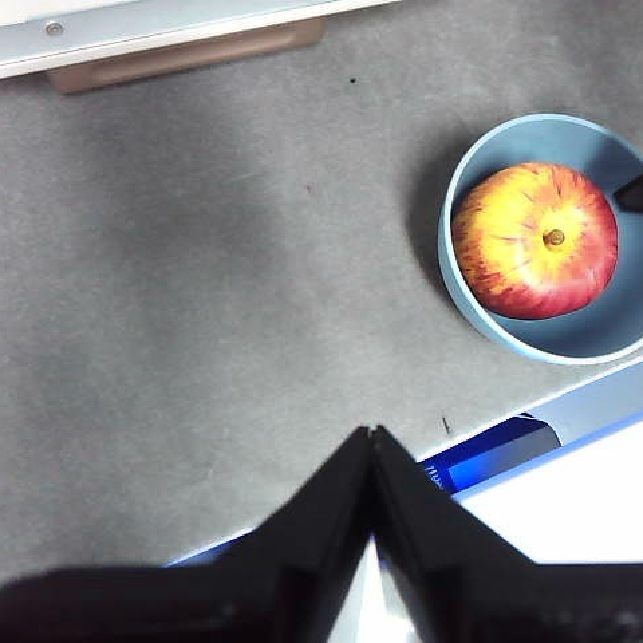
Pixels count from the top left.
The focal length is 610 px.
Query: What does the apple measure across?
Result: The real width of the apple is roughly 7.4 cm.
